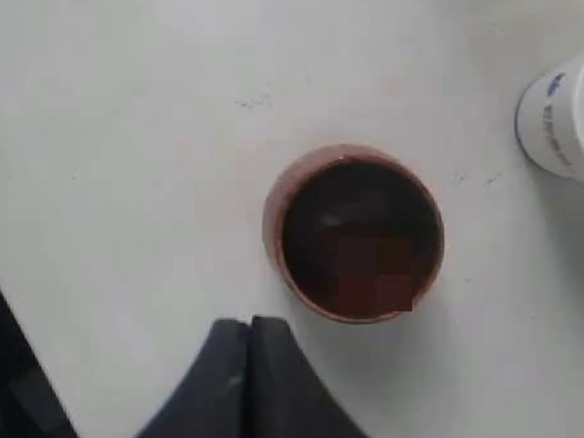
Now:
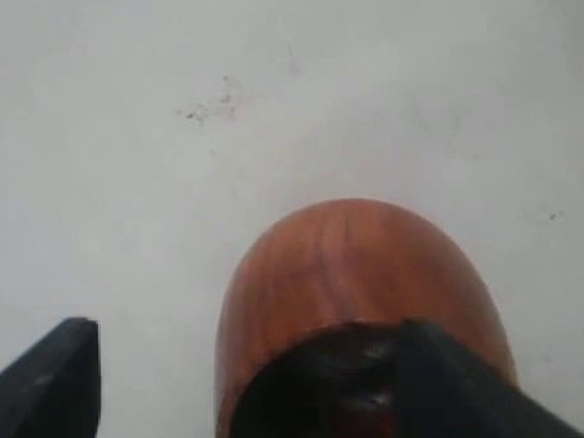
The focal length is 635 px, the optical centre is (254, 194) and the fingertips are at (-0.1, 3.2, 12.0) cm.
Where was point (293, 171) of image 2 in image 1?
[305, 140]
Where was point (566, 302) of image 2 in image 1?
[475, 238]
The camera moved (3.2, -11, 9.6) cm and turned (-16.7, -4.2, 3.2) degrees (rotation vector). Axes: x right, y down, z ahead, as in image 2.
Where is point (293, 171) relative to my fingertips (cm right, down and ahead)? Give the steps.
Match in image 1: (305, 140)
Lens distortion: small
Without the rotation = (305, 140) rotated by (16.7, 4.2, -3.2) degrees = (349, -63)
Parallax in y = -63 − 171 = -234 px
Pixels from centre = -63 − 194 = -257 px
Depth = (focal length × move down − pixels from centre × move ahead) ÷ parallax = (635 × (-11) − (-257) × 9.6) ÷ (-234) = (-6985 − (-2467.2)) ÷ (-234) = -4517.8 ÷ (-234) = 19.3 cm
Right of the camera = (x − centre x) × depth ÷ focal length = (293 − 254) × 19.3 ÷ 635 = 1.2 cm
Down from the camera = (y − centre y) × depth ÷ focal length = (171 − 194) × 19.3 ÷ 635 = -0.7 cm
Offset = (right, down, depth) − fingertips = (1.2, -0.7, 19.3) − (-0.1, 3.2, 12.0) = (1.3, -3.9, 7.3) cm
Between the fingers? no
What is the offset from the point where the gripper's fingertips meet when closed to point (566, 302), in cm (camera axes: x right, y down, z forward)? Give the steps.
Match in image 1: (475, 238)
Lens distortion: small
Without the rotation = (475, 238) rotated by (16.7, 4.2, -3.2) degrees = (532, 34)
Parallax in y = 34 − 302 = -268 px
Pixels from centre = 34 − 194 = -160 px
Depth = (focal length × move down − pixels from centre × move ahead) ÷ parallax = (635 × (-11) − (-160) × 9.6) ÷ (-268) = (-6985 − (-1536)) ÷ (-268) = -5449 ÷ (-268) = 20.3 cm
Right of the camera = (x − centre x) × depth ÷ focal length = (566 − 254) × 20.3 ÷ 635 = 10.0 cm
Down from the camera = (y − centre y) × depth ÷ focal length = (302 − 194) × 20.3 ÷ 635 = 3.5 cm
Offset = (right, down, depth) − fingertips = (10.0, 3.5, 20.3) − (-0.1, 3.2, 12.0) = (10.1, 0.3, 8.3) cm
Between the fingers? no
